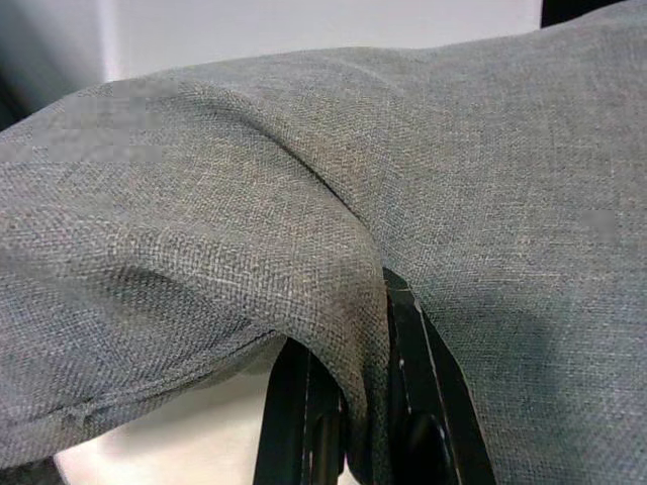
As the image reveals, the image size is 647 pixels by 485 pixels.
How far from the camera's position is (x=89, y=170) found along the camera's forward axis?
9.3 cm

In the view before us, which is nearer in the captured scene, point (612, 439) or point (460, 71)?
point (612, 439)

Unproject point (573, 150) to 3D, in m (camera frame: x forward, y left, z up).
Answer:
(0.111, -0.067, 0.025)

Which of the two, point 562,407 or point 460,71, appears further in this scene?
point 460,71

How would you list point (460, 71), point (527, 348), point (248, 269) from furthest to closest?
point (460, 71)
point (527, 348)
point (248, 269)

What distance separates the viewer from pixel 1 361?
0.08m

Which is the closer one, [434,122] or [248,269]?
[248,269]

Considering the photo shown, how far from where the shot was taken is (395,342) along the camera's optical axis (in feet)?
0.24

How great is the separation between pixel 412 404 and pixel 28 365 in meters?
0.07

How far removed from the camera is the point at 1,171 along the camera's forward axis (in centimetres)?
9.1

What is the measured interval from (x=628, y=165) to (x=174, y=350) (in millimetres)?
119

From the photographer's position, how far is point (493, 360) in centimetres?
9.2

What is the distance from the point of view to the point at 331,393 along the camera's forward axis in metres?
0.07

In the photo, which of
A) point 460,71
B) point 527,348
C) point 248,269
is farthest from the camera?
point 460,71

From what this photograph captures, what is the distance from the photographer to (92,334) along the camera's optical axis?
0.08m

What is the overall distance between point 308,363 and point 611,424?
0.202 ft

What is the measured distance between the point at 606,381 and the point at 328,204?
0.07 m

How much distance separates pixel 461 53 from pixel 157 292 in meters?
0.12

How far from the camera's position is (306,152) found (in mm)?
104

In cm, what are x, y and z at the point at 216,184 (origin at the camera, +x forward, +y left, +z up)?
(9.3, 2.5, 1.3)

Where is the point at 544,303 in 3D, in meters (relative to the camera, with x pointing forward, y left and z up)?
(0.092, -0.049, -0.014)

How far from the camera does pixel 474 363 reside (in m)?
0.09

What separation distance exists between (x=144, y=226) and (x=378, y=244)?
5.7 cm
